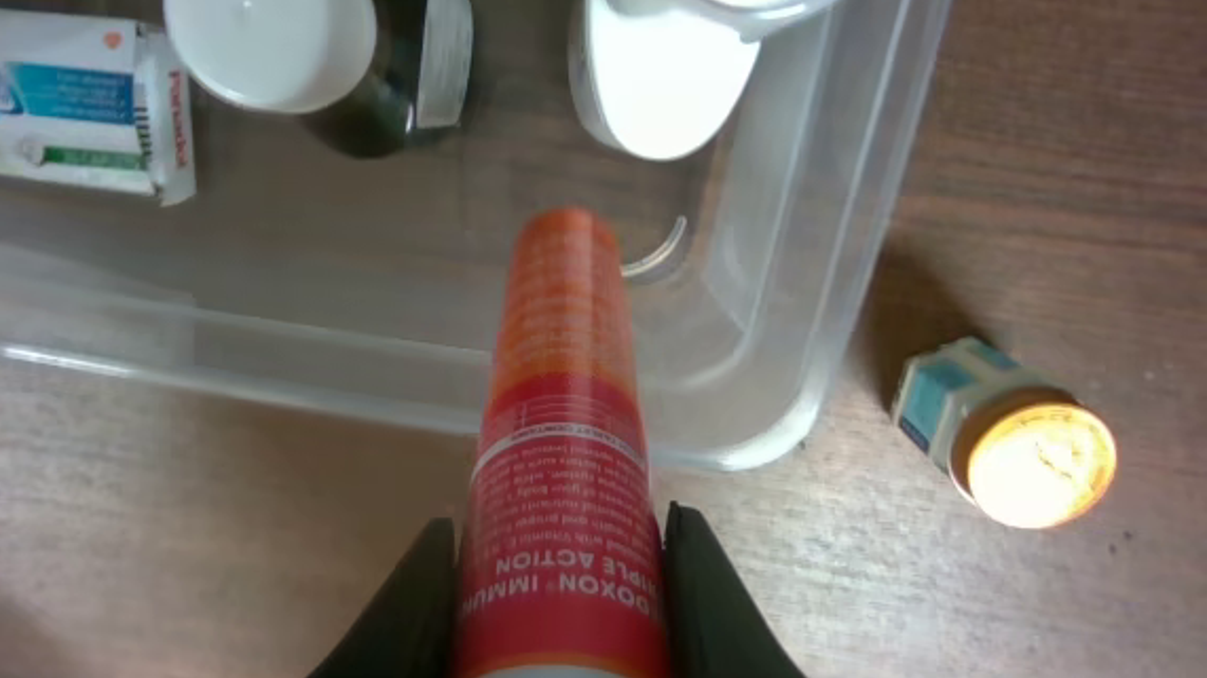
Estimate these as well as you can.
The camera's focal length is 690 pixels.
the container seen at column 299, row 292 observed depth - 25cm
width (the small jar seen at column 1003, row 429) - 4cm
